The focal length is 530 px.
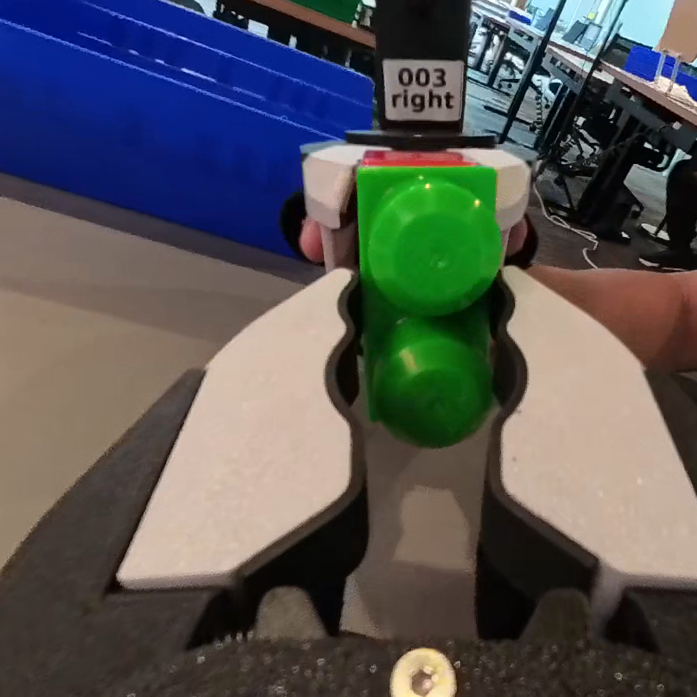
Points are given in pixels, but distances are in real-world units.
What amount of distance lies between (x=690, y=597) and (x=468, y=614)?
19.2 centimetres

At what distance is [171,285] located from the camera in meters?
0.349

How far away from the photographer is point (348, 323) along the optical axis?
4.16 inches

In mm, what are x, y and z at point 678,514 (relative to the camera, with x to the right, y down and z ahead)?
(42, 21, 64)

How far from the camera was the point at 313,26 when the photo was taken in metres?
1.537

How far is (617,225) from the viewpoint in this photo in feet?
9.380

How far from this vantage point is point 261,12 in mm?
1577

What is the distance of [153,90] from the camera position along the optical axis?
334 millimetres

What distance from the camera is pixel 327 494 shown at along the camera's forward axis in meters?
0.074

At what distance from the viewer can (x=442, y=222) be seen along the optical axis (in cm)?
9.9

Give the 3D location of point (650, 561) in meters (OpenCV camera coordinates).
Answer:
(0.036, 0.025, 0.060)

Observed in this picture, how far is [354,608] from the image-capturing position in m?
0.222

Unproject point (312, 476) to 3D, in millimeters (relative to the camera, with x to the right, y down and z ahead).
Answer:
(-4, 17, 77)
